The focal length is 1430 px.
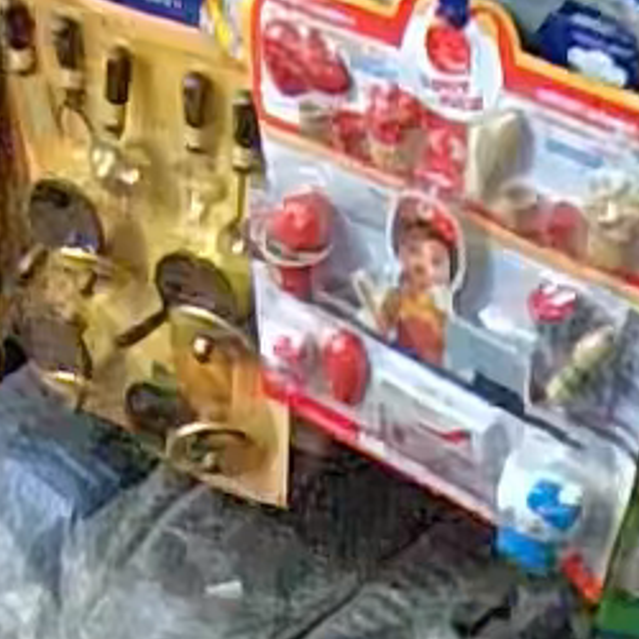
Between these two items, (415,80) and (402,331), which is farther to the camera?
(402,331)

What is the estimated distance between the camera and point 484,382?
3.078 feet

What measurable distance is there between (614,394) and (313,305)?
230mm

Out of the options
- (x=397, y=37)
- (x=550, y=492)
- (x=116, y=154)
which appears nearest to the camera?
(x=397, y=37)

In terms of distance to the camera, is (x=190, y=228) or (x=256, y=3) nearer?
(x=256, y=3)

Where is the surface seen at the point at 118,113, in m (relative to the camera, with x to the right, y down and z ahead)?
(-0.148, -0.152, 1.046)

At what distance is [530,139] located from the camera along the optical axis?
2.673 feet

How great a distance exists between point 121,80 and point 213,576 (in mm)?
534

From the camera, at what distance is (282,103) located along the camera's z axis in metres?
0.937

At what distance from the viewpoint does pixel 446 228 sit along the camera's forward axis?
2.911 ft

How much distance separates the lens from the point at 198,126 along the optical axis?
101.7 centimetres

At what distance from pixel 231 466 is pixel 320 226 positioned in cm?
31.4

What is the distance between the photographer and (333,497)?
1441 millimetres

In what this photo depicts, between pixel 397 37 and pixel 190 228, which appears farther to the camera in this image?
pixel 190 228

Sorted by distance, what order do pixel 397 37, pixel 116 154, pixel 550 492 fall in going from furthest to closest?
pixel 116 154 → pixel 550 492 → pixel 397 37

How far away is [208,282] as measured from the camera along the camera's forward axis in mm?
1101

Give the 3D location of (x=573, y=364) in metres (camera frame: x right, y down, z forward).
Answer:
(0.151, 0.027, 0.866)

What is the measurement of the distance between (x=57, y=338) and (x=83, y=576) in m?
0.310

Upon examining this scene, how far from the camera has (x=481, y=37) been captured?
79.1cm

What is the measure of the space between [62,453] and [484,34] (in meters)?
0.855

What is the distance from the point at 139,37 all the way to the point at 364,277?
0.239 m

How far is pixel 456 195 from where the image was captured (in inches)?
34.44

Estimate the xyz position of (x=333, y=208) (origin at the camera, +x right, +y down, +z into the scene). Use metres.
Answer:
(0.009, -0.073, 0.945)
